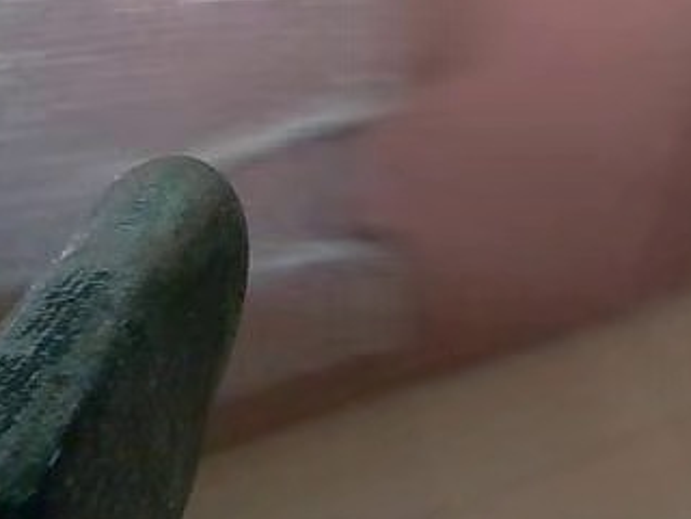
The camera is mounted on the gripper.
Question: Measure how far the surface at x=98, y=238 and the surface at x=119, y=27 are from each other.
Answer: 368 mm

Question: Depth to the surface at x=119, y=27, please.
Answer: 426 mm

Question: which is nearer, the surface at x=508, y=489 or the surface at x=98, y=238
Answer: The surface at x=98, y=238

Question: What's the z-distance of the surface at x=182, y=271 from the camera?
Answer: 86 mm

Question: how far away is the surface at x=175, y=286 from the surface at x=508, y=489
Answer: 847 mm

Question: Give the depth of the surface at x=156, y=381 relative to the camera.
Answer: 78 mm

